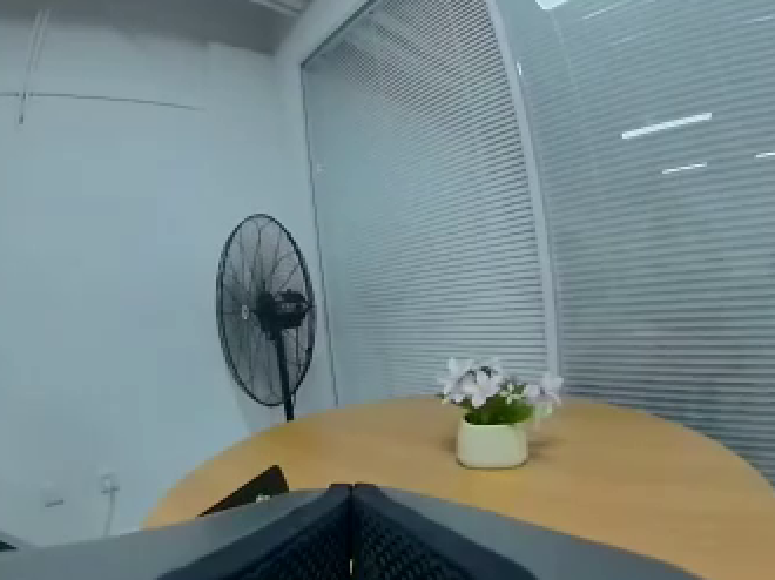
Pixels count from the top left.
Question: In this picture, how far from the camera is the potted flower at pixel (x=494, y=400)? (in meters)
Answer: 0.547

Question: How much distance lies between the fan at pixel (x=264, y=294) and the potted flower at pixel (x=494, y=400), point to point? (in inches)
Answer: 42.7

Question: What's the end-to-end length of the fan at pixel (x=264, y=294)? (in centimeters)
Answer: 80.1

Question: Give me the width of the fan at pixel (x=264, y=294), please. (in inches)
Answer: 15.8

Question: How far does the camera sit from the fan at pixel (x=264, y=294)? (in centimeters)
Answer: 142.9

